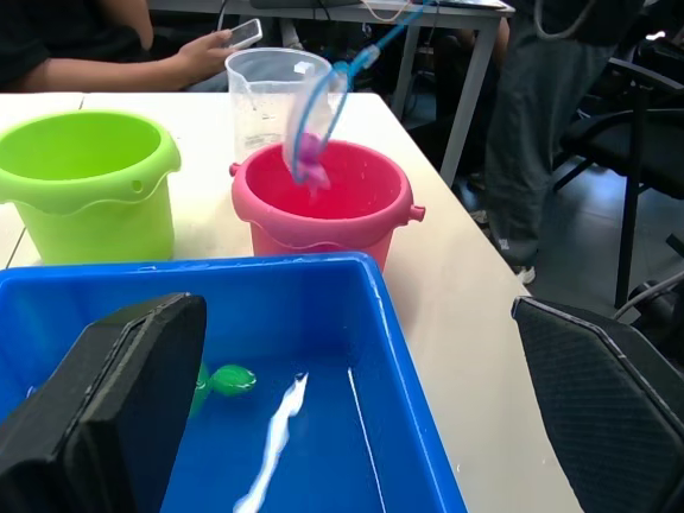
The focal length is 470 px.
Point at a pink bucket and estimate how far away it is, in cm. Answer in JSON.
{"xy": [348, 228], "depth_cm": 25.0}
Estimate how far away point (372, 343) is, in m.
0.22
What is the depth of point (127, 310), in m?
0.08
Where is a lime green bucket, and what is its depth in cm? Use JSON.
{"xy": [81, 187], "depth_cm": 25.8}
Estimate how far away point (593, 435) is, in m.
0.07
